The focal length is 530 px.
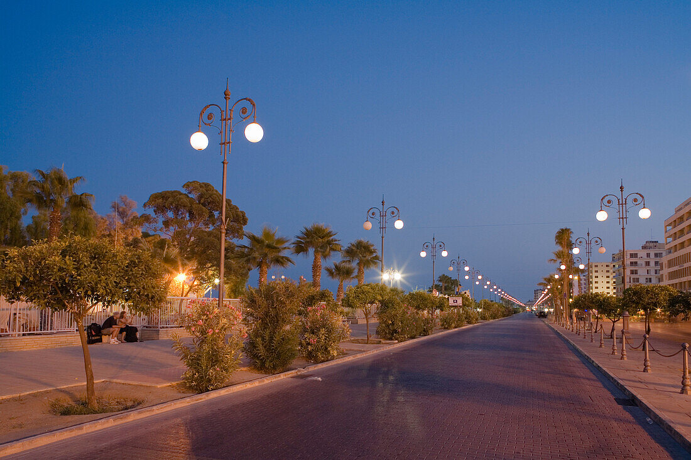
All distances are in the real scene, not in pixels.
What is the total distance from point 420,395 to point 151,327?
14.5 m

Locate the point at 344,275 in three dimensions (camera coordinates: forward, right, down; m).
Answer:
(47.09, -0.08, 4.11)

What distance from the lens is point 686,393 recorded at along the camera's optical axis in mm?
10453

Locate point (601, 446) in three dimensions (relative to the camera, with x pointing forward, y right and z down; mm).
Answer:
(6684, 3253, 2754)

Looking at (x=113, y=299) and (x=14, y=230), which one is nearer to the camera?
(x=113, y=299)

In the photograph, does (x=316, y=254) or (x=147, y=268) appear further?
(x=316, y=254)

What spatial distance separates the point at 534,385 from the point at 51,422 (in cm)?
952

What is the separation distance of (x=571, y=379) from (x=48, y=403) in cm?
1136

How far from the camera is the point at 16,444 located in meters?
6.26

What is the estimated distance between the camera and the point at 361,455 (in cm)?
605

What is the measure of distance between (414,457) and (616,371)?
1062 centimetres

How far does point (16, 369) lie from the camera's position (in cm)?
1209

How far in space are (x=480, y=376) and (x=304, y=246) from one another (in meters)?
25.5

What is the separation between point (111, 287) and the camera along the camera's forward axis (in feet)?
25.5

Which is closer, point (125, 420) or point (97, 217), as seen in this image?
point (125, 420)

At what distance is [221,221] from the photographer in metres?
12.3

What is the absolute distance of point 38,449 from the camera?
634 cm

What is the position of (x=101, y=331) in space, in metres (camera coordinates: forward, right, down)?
(18.66, -8.66, 3.61)

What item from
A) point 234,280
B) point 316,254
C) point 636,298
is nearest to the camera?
point 636,298

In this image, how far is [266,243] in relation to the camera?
3228cm

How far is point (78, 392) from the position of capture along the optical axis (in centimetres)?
960

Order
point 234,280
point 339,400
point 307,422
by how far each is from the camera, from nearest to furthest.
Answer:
point 307,422 → point 339,400 → point 234,280

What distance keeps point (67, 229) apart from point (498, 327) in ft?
117
